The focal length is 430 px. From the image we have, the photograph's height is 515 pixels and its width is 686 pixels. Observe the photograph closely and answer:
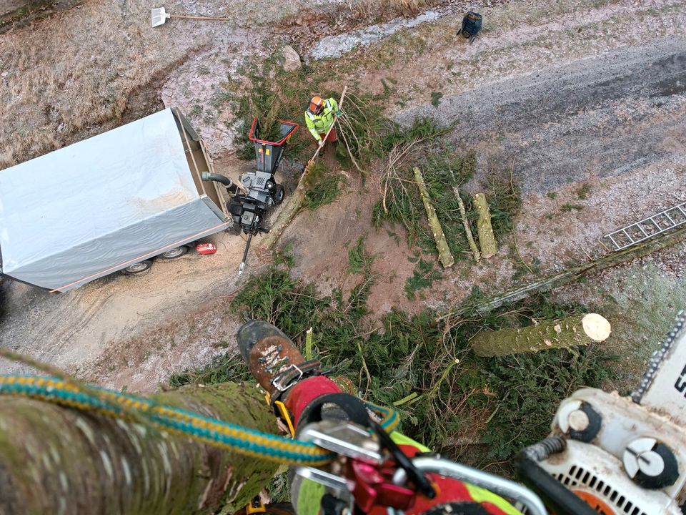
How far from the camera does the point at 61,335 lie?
7.77 m

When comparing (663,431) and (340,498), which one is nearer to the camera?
(340,498)

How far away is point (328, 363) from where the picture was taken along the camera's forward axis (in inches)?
275

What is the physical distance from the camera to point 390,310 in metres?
7.57

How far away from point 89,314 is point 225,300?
2526 millimetres

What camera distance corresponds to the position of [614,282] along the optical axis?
7.38 meters

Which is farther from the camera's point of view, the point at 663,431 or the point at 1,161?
the point at 1,161

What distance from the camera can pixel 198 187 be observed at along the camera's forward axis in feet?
21.6

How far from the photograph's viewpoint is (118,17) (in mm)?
8844

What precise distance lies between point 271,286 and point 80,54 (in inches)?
249

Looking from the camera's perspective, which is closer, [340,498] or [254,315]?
[340,498]

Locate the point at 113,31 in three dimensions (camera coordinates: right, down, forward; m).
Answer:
(-4.73, -4.67, 8.80)

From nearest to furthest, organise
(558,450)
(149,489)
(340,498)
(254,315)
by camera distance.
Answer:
1. (149,489)
2. (340,498)
3. (558,450)
4. (254,315)

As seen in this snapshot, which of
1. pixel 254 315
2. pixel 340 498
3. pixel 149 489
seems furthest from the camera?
pixel 254 315

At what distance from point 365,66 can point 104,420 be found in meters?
8.51

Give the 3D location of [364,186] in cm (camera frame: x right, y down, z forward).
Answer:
(42, -137, 820)

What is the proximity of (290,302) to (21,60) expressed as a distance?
7.51 m

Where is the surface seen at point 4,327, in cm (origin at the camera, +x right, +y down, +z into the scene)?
(-628, 131, 790)

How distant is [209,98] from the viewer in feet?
27.9

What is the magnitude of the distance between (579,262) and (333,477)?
690 cm

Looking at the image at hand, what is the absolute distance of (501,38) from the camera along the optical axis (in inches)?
343

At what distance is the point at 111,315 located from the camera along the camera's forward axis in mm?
7844

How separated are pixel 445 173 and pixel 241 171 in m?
3.97
